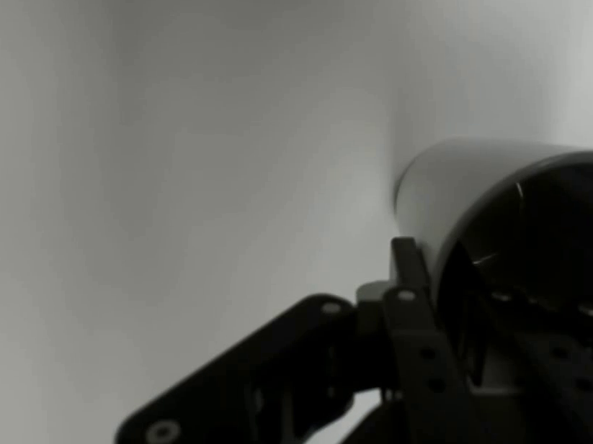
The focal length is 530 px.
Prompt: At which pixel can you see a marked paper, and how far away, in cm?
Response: I can't see the marked paper here.

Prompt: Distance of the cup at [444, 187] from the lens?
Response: 17.2 cm

